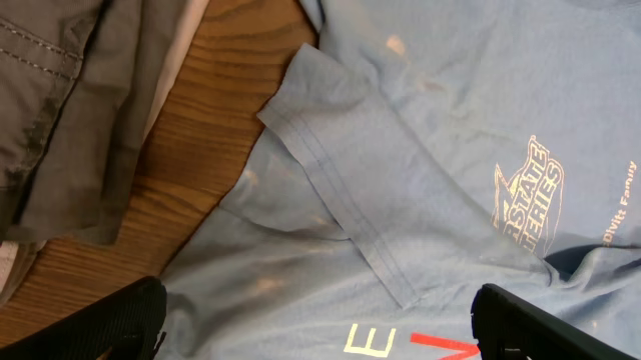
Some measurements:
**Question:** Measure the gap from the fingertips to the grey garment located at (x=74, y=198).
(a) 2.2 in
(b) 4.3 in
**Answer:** (b) 4.3 in

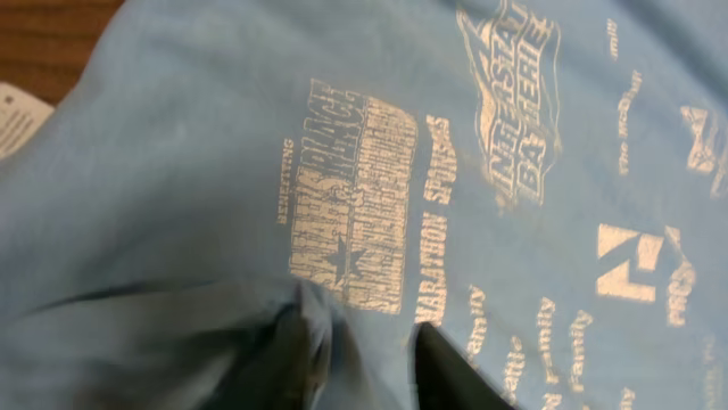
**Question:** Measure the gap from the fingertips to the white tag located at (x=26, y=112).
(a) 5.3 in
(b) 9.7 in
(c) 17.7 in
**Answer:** (a) 5.3 in

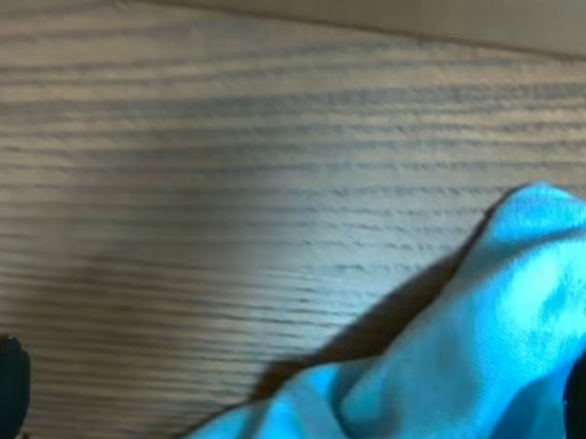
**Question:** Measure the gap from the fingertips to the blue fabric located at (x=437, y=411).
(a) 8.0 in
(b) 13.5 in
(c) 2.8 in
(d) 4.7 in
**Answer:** (c) 2.8 in

